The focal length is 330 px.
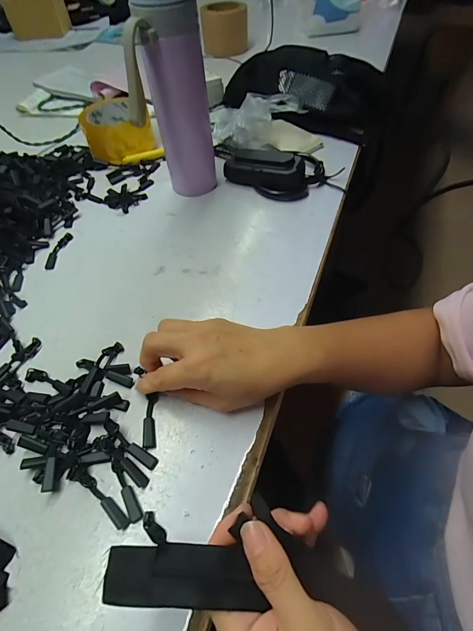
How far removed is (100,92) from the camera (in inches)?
23.88

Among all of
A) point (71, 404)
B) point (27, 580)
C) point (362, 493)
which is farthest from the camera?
point (362, 493)

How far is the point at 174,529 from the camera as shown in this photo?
22.8cm

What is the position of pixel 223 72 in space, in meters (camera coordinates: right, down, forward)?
(-0.030, -0.577, 0.773)

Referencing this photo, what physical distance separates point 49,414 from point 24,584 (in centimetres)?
11.2

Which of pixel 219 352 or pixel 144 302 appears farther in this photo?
pixel 144 302

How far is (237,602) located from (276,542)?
0.111 feet

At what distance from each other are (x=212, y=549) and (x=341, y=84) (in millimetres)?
597

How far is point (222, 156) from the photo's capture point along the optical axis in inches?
19.63

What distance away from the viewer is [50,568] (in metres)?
0.219

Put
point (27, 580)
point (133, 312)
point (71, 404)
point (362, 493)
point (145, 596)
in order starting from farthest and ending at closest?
1. point (362, 493)
2. point (133, 312)
3. point (71, 404)
4. point (27, 580)
5. point (145, 596)

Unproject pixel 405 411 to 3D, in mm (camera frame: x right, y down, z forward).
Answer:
(197, 112, 381)

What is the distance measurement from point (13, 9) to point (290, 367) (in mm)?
1192

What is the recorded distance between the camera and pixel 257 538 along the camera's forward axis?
0.590 ft

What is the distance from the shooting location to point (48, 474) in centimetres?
24.4

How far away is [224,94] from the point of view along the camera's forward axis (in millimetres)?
587

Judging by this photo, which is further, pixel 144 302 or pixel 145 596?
pixel 144 302

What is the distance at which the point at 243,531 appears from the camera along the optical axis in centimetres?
18.5

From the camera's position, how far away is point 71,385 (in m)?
0.289

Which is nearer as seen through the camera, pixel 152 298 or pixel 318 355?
pixel 318 355

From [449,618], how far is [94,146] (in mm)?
651

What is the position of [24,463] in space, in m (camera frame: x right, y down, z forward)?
(-0.162, 0.113, 0.250)

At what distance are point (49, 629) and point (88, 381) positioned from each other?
0.536 ft
